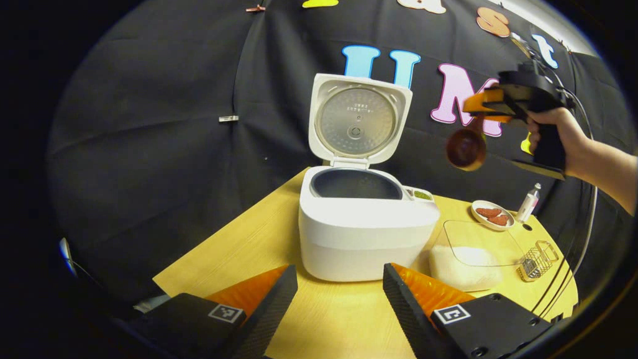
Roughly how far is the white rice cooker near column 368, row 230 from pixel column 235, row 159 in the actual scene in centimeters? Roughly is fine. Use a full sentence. The 3D distance between the white rice cooker near column 368, row 230 and pixel column 235, row 159 comes to 87 cm.
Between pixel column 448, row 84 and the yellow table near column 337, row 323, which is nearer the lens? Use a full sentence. Of the two, the yellow table near column 337, row 323 and pixel column 448, row 84, the one nearest the camera is the yellow table near column 337, row 323.
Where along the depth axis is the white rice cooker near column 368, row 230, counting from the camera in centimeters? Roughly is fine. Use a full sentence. The white rice cooker near column 368, row 230 lies at roughly 25 cm from the camera.
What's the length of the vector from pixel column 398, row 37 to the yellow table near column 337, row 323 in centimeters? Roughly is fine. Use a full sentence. Pixel column 398, row 37 and the yellow table near column 337, row 323 are 105 cm apart.
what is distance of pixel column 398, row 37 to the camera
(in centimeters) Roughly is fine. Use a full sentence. Along the camera's viewing axis, pixel column 398, row 37 is 57 cm out.
